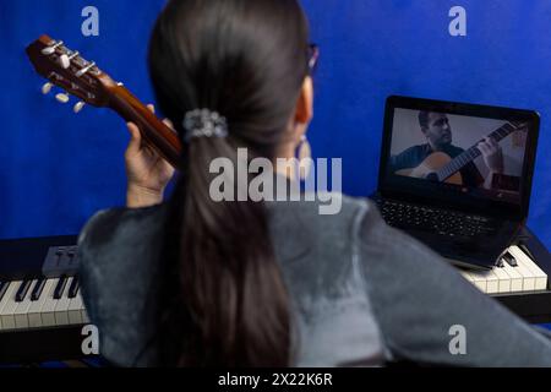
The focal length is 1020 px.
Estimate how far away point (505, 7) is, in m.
2.466
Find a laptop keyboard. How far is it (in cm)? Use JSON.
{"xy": [435, 219], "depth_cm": 246.1}
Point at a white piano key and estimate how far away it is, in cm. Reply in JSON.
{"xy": [23, 309], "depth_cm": 222.0}
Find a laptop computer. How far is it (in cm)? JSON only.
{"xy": [457, 175], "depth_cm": 247.1}
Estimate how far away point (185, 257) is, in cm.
157.9
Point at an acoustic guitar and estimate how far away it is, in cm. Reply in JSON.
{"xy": [98, 92], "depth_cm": 209.5}
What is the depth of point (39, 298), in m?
2.269
